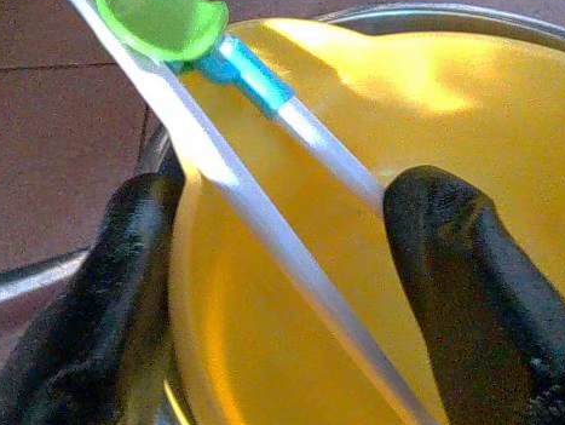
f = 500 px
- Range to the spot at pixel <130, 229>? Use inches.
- 3.1 inches
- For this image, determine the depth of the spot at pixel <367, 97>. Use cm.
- 13.6 centimeters
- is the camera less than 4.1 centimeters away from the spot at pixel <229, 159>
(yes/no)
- No
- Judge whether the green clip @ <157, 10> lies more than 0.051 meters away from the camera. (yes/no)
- Yes
